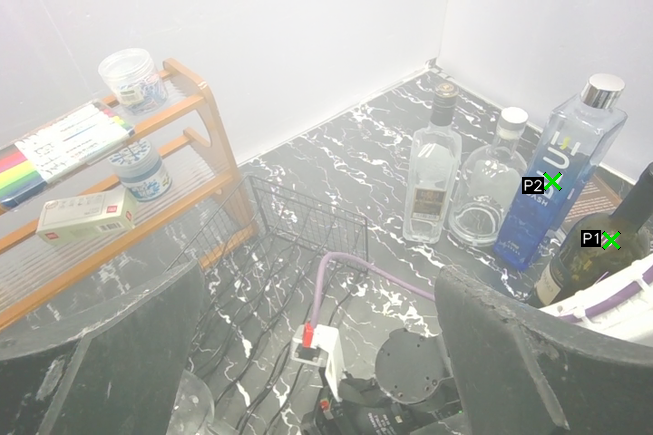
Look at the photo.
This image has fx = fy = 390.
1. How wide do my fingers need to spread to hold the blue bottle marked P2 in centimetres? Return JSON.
{"answer_cm": 6.8}
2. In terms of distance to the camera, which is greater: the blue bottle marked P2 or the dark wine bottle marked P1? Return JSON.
{"answer": "blue bottle"}
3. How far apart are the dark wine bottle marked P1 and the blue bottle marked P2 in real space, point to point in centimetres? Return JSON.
{"answer_cm": 10.5}
